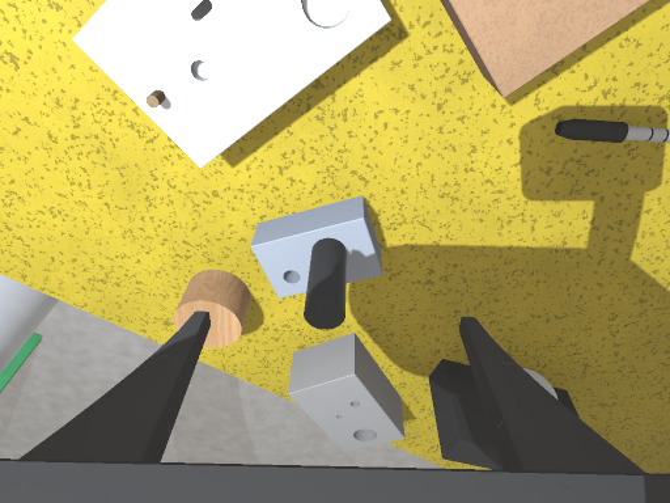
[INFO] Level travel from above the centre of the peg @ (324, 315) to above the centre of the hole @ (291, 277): 1.1 inches
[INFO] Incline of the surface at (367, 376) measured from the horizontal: 89°
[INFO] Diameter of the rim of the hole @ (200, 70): 0.3 inches
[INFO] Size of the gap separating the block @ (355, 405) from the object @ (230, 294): 2.2 inches
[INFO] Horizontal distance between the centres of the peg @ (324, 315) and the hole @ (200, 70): 4.3 inches
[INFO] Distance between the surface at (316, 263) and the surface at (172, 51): 4.4 inches
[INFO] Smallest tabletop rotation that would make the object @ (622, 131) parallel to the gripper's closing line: 2°
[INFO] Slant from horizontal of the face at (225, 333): 0°
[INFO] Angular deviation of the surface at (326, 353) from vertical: 0°
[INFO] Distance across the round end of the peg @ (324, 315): 0.8 inches
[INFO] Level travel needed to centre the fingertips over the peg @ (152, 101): 3.2 inches
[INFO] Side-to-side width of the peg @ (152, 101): 0.2 inches
